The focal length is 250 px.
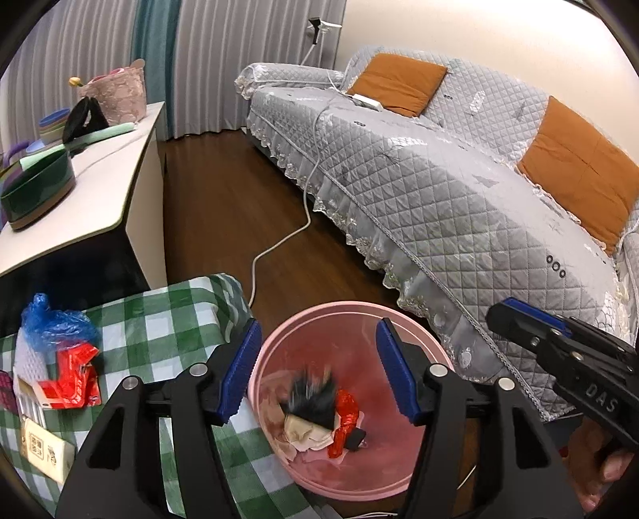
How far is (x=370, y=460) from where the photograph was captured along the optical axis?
31.2cm

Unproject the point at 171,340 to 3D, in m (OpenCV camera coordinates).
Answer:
(-0.148, 0.080, 0.203)

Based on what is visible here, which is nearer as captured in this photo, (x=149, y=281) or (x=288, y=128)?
(x=149, y=281)

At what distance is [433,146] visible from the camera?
0.54 metres

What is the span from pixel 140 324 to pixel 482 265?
53.5cm

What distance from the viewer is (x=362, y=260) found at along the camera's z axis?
0.82m

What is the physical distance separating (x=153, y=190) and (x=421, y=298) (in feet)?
2.19

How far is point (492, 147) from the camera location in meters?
0.78

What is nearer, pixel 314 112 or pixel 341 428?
pixel 341 428

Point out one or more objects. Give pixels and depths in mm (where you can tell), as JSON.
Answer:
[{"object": "pink trash bin", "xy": [280, 343], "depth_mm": 276}, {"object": "green pan", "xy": [38, 192]}, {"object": "white cable", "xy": [307, 211]}, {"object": "green-checked table", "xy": [176, 315], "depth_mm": 224}, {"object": "grey quilted sofa", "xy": [439, 192], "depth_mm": 440}, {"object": "pink basket", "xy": [116, 96]}]

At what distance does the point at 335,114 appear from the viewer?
2.231 ft

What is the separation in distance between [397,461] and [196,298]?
35.8cm

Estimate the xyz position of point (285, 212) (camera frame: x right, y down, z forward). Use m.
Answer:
(-0.137, -0.192, 0.964)

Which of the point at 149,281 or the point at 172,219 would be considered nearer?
the point at 149,281

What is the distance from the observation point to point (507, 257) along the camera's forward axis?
13.48 inches

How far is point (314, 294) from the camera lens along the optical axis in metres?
0.69

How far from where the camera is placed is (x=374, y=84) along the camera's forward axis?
104.8 cm

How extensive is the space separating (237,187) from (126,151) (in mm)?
780
